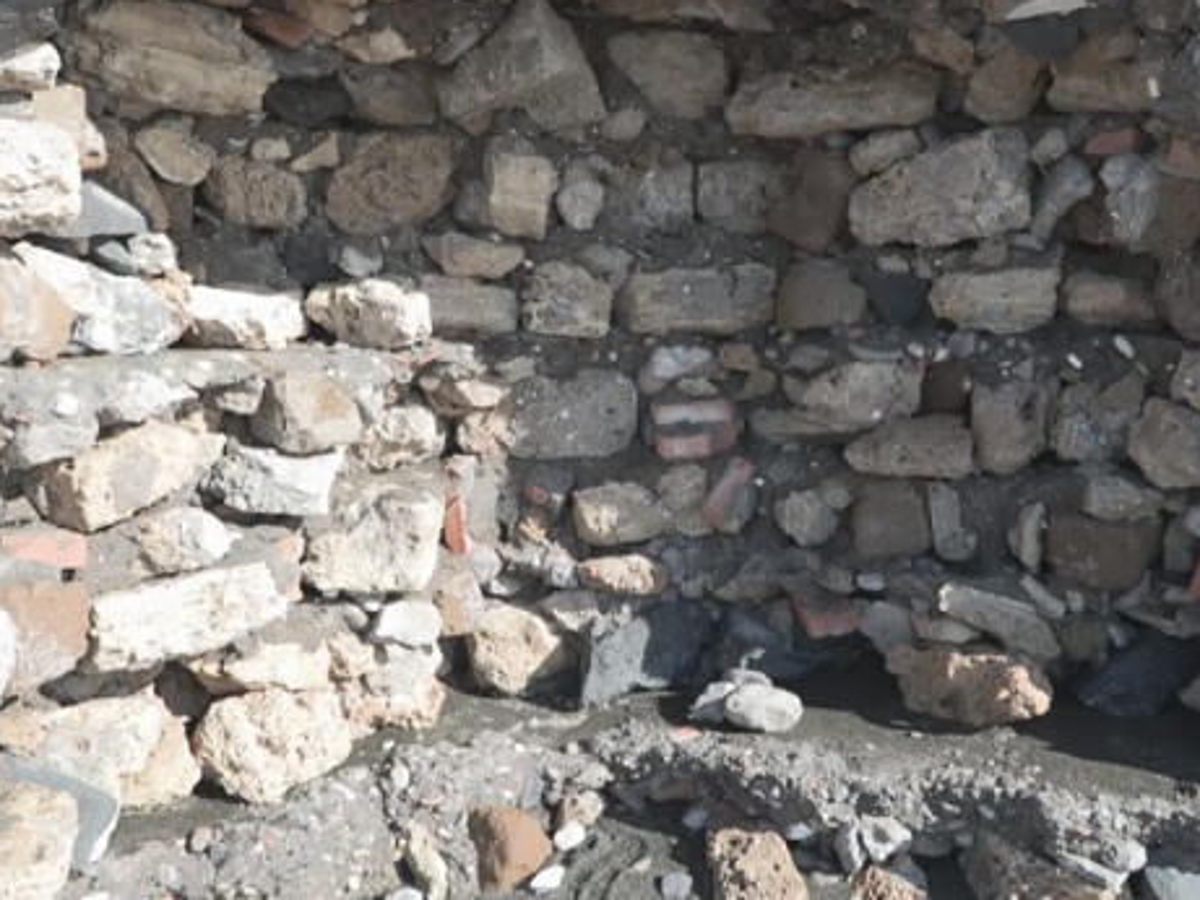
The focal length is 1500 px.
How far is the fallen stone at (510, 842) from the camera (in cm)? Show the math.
Edge pixels: (509, 804), (509, 890)
Actual size: about 15.4 cm
Size in pixels = 890 - 804 = 86 px
Distance = focal length * actual size / size in pixels = 1500 * 15.4 / 86 = 268.6 cm
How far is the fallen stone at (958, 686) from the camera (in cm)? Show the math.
Edge pixels: (886, 669), (1051, 683)
Actual size: about 31.4 cm
Size in pixels = sqrt((1051 - 886)^2 + (683 - 669)^2) = 166 px
Distance = focal length * actual size / size in pixels = 1500 * 31.4 / 166 = 283.7 cm
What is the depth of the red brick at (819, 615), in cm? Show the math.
Edge pixels: (793, 613), (859, 613)
Actual size: about 13.5 cm
Size in pixels = 859 - 793 = 66 px
Distance = focal length * actual size / size in pixels = 1500 * 13.5 / 66 = 306.8 cm
